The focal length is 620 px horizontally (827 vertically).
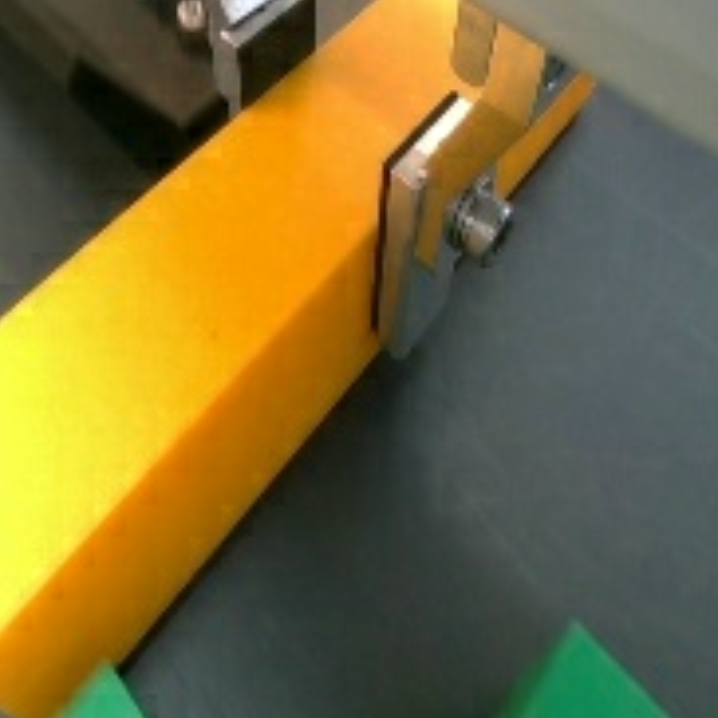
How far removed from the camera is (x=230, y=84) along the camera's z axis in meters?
0.134

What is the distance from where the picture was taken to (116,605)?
10.3 cm

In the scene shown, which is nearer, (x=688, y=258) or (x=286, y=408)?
(x=286, y=408)

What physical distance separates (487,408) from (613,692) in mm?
64

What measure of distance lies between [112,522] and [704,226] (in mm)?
175

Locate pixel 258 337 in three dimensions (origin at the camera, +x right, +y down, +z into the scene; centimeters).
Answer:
(-1.7, -0.3, 10.4)

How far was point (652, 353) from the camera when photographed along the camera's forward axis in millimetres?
166

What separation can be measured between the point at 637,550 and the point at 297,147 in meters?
0.100

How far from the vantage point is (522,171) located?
186mm

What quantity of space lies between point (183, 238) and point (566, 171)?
0.418ft

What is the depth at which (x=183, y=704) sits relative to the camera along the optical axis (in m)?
0.118

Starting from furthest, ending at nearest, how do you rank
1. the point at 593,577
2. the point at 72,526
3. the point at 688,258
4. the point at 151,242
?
the point at 688,258 → the point at 593,577 → the point at 151,242 → the point at 72,526

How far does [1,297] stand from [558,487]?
14.5cm

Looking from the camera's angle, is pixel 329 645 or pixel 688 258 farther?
pixel 688 258

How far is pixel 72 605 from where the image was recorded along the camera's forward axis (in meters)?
0.091

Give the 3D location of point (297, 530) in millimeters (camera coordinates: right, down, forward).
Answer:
(-14, 29, 136)

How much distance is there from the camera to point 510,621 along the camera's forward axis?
132 millimetres

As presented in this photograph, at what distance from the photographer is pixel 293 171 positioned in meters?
0.123

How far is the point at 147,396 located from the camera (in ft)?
0.320

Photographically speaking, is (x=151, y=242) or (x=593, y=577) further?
(x=593, y=577)

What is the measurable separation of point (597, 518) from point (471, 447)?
3.0cm

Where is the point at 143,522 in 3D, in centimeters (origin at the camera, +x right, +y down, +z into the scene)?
(-3.5, 2.0, 9.8)

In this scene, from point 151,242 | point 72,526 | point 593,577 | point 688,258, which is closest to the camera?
point 72,526
